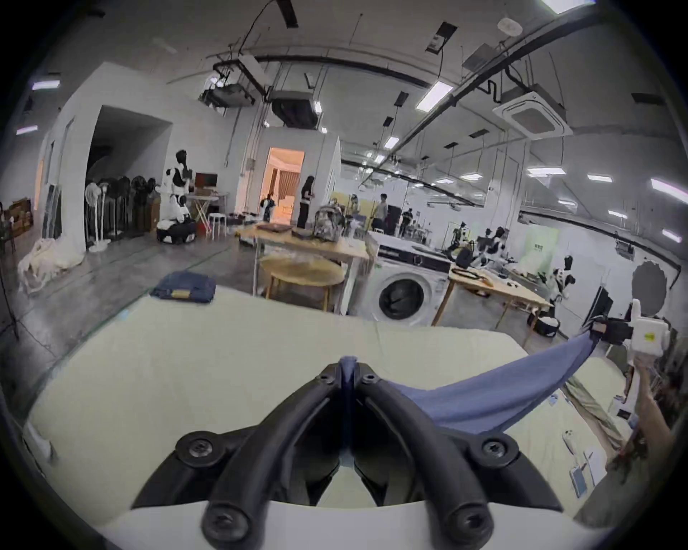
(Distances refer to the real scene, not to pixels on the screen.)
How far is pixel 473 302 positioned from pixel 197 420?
421.9 cm

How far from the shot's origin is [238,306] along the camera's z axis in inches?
30.01

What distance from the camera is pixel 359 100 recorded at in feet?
18.879

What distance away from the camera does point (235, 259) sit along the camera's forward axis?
2.717 meters

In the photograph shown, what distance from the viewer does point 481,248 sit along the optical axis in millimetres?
4367

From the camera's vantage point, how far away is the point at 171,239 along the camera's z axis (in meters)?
2.478

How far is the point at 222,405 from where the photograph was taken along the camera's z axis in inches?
14.25

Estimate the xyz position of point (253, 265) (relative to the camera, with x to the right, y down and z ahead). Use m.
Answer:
(-1.275, -0.137, 2.672)

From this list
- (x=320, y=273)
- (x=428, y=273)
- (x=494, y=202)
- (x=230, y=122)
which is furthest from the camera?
(x=494, y=202)

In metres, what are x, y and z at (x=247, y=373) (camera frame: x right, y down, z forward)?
(-0.268, 0.271, 0.482)

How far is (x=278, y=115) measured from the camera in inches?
161.92

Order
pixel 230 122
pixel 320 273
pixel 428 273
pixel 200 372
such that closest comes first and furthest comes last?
pixel 200 372 → pixel 428 273 → pixel 320 273 → pixel 230 122

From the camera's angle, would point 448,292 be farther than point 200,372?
Yes

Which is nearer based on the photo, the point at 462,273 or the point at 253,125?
the point at 462,273

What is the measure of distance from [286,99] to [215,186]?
9.303ft

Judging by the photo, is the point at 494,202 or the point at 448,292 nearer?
the point at 448,292

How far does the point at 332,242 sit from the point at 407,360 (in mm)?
1061

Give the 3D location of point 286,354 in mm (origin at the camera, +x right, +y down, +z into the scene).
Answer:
(-186, 253, 607)

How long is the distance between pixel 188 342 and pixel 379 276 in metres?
1.177

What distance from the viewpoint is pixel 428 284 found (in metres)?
1.426

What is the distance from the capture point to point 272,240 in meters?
1.315

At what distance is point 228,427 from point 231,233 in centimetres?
454.1

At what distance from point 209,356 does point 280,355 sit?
0.732 feet
